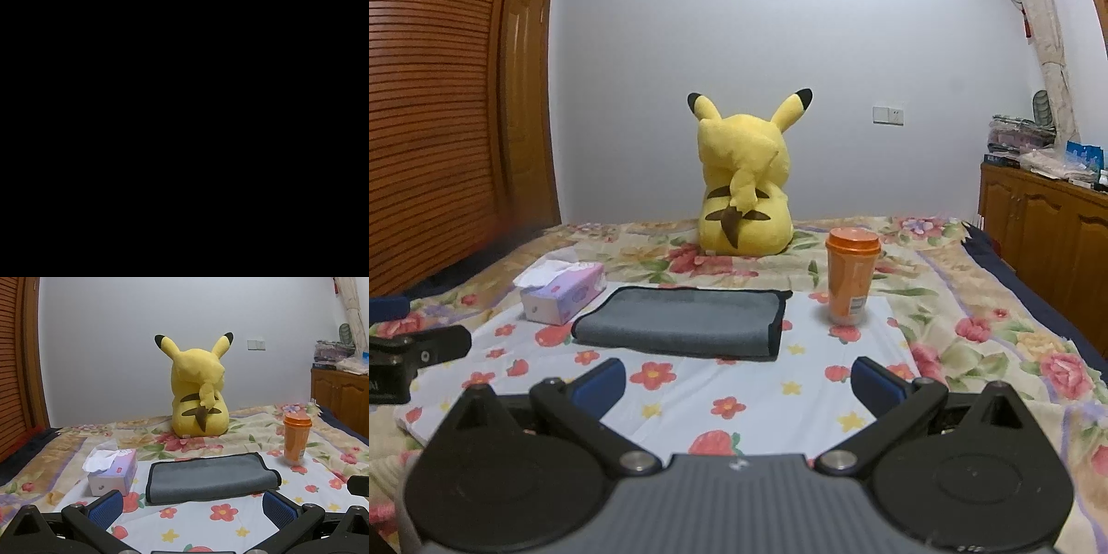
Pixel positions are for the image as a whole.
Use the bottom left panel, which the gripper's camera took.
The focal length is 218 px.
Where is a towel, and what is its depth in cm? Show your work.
Pixel: (211, 477)
Opposite edges: (146, 485), (278, 472)
Size in pixels = sqrt((278 - 146)**2 + (485 - 472)**2) = 133 px
Real size ~ 30.4 cm
Distance = focal length * real size / size in pixels = 218 * 30.4 / 133 = 49.8 cm
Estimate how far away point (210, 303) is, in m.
1.578
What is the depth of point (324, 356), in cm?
164.3
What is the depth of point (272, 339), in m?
1.730
